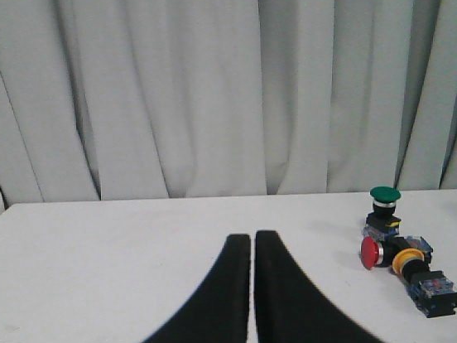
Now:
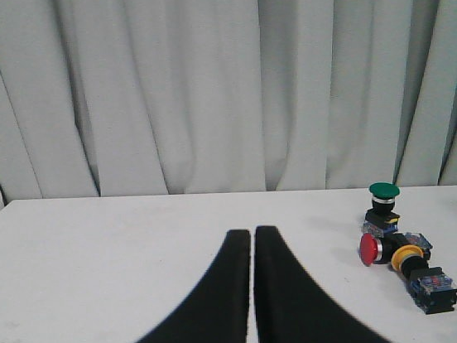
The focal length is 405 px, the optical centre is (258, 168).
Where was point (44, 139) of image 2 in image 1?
[45, 143]
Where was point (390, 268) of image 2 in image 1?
[391, 272]
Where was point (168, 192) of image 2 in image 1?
[169, 196]
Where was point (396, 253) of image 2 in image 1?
[398, 257]
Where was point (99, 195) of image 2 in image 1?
[100, 199]
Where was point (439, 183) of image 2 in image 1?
[440, 187]
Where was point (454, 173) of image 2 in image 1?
[455, 177]
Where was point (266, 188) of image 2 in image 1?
[267, 192]
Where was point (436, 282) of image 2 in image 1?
[437, 286]
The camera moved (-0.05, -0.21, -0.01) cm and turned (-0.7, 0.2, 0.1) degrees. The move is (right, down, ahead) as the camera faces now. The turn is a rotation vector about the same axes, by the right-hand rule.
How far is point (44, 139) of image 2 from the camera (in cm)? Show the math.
In image 1: (45, 143)
Lens distortion: small
Corrected for the turn = (45, 143) rotated by (0.7, -0.2, -0.1) degrees = (43, 138)
Parallax in x = 43 − 44 = -1 px, too small to triangulate
Estimated depth ≈ 64.6 cm
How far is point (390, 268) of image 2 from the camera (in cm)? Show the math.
In image 1: (391, 272)
Lens distortion: small
Corrected for the turn = (391, 272) rotated by (0.7, -0.2, -0.1) degrees = (389, 266)
Parallax in y = 266 − 268 = -2 px, too small to triangulate
Estimated depth ≈ 50.1 cm
